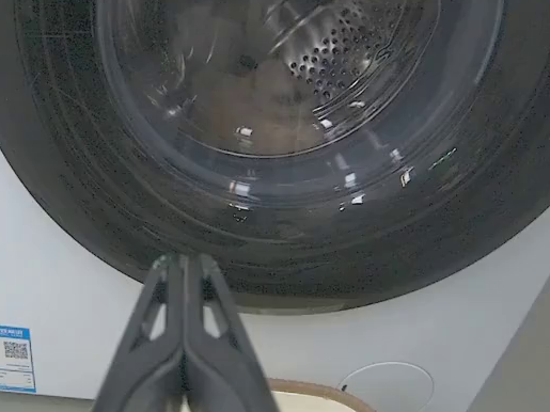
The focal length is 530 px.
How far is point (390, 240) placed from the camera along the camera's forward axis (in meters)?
0.465

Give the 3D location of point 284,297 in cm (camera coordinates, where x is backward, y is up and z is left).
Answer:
(-48.8, -8.5, -0.8)

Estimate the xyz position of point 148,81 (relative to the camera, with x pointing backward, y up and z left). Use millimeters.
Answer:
(-458, 110, 111)

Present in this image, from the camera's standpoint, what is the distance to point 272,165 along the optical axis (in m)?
0.517

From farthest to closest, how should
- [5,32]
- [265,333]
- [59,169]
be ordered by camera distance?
[265,333] > [59,169] > [5,32]

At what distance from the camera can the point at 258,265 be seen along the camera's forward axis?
1.546 ft

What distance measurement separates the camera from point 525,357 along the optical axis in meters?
0.892

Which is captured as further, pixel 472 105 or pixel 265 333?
pixel 265 333

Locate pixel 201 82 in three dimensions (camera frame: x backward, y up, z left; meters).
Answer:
(-0.474, 0.111, 0.067)

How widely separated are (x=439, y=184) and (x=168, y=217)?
0.750 ft

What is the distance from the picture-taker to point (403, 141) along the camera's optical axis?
0.497 metres

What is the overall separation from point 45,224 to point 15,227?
0.101ft

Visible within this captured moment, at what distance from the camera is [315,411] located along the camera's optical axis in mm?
551

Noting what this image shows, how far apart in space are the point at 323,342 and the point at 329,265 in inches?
5.98

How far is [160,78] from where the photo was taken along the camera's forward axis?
0.461m

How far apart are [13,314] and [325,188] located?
0.357 metres

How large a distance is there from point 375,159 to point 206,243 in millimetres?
175

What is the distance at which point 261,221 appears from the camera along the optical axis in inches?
18.64

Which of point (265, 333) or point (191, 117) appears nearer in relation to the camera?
point (191, 117)

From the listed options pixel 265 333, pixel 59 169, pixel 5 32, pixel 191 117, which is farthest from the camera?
pixel 265 333

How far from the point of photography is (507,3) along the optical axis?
1.359 feet

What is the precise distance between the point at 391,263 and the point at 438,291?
0.388ft

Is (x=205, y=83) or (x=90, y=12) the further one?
(x=205, y=83)
